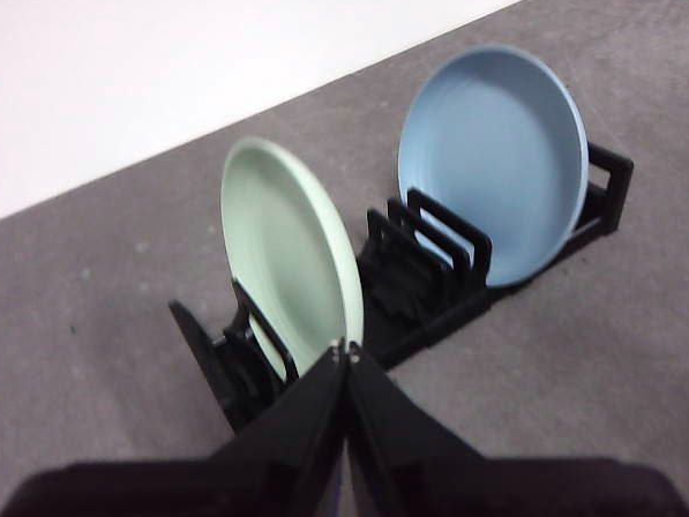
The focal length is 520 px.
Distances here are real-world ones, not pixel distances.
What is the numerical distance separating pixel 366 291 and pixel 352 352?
14.84 inches

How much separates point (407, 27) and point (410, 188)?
1.641ft

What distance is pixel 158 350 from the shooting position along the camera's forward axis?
0.49m

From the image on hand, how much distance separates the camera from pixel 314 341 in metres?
0.41

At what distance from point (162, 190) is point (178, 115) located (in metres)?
0.13

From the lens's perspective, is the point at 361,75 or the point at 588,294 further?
the point at 361,75

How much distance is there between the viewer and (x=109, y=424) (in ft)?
1.45

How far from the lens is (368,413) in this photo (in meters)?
0.09

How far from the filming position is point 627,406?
1.248 ft

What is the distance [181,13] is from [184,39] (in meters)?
0.03

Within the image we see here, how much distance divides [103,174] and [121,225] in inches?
5.39

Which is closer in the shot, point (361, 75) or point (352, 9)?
point (352, 9)

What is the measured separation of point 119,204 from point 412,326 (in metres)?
0.45

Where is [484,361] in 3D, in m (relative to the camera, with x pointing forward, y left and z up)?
(0.428, -0.114, -0.084)

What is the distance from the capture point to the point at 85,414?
17.75 inches

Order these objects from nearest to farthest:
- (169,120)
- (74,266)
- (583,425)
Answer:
(583,425) < (74,266) < (169,120)

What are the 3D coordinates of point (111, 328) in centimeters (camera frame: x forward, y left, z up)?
(52.4, 23.2, -6.9)

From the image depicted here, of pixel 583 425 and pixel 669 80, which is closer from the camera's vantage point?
pixel 583 425

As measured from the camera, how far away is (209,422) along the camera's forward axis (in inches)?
16.83

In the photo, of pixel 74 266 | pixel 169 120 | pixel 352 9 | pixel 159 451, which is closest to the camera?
pixel 159 451

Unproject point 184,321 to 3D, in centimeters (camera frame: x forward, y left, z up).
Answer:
(41.8, 12.8, -5.0)

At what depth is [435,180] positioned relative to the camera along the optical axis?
0.52 metres

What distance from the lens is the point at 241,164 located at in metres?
0.41
